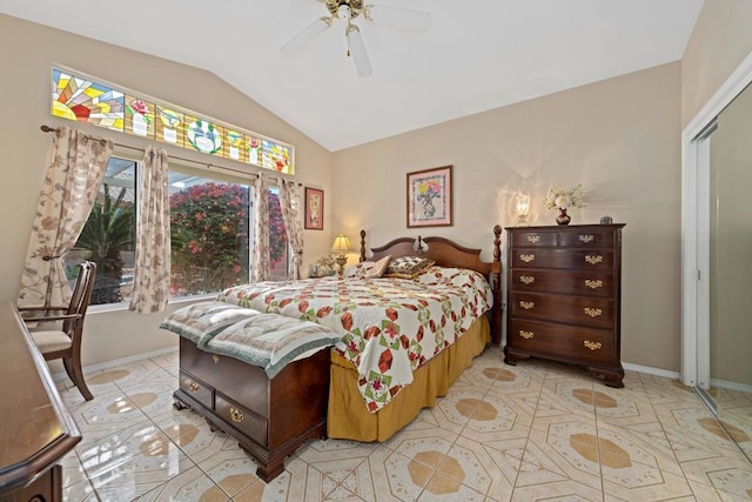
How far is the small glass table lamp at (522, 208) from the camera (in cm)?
332.3
